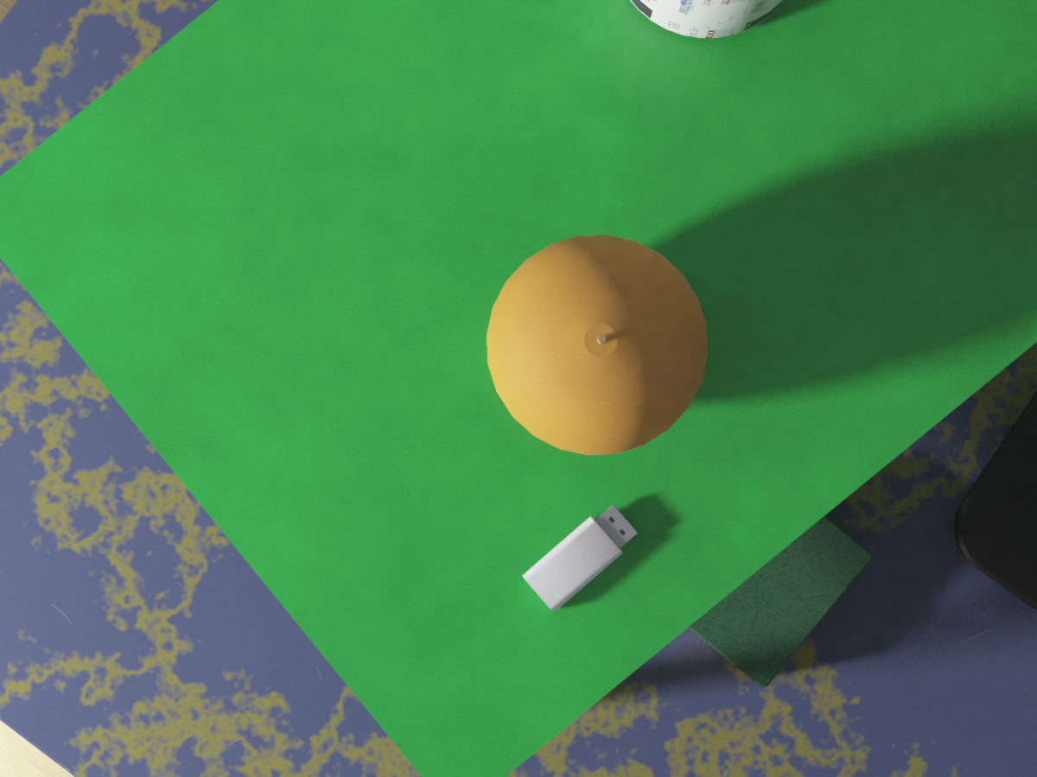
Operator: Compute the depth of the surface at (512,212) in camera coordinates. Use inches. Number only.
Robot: 29.9
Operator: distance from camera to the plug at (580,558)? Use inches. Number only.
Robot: 29.5
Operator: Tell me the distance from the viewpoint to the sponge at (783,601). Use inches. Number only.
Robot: 40.2
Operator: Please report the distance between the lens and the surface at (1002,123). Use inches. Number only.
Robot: 30.0
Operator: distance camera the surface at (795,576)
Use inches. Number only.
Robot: 40.2
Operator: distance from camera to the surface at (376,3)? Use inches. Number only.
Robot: 30.0
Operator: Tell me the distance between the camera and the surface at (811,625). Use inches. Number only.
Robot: 40.1
